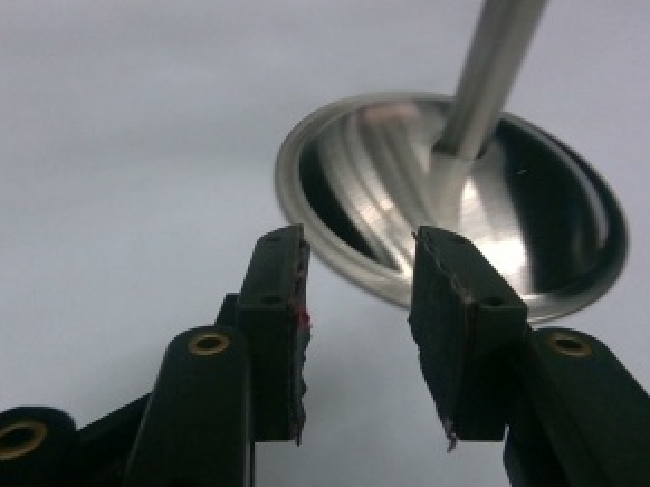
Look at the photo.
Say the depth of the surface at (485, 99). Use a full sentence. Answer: The surface at (485, 99) is at a depth of 17.2 centimetres.
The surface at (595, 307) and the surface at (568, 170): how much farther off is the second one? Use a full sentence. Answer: Behind the surface at (595, 307), at a greater camera distance, sits the surface at (568, 170), by 3.1 centimetres.
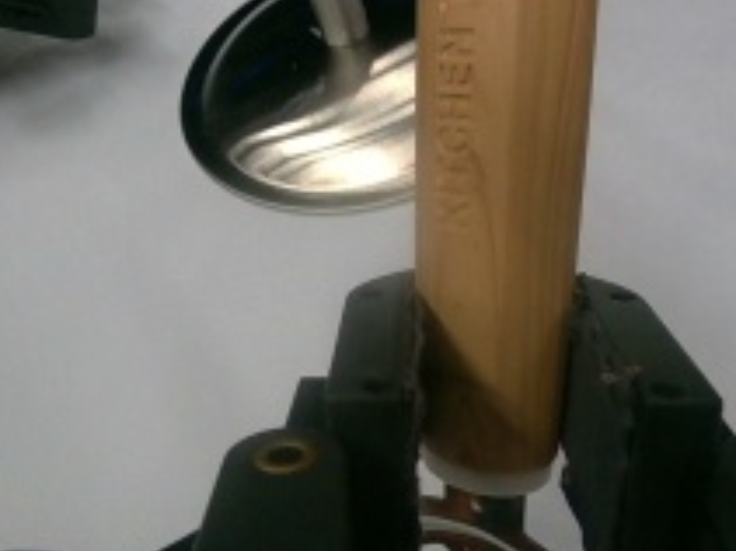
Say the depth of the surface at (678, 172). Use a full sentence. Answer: The surface at (678, 172) is at a depth of 25.4 centimetres.
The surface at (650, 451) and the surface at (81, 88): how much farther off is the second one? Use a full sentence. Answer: Behind the surface at (650, 451), at a greater camera distance, sits the surface at (81, 88), by 27.2 centimetres.
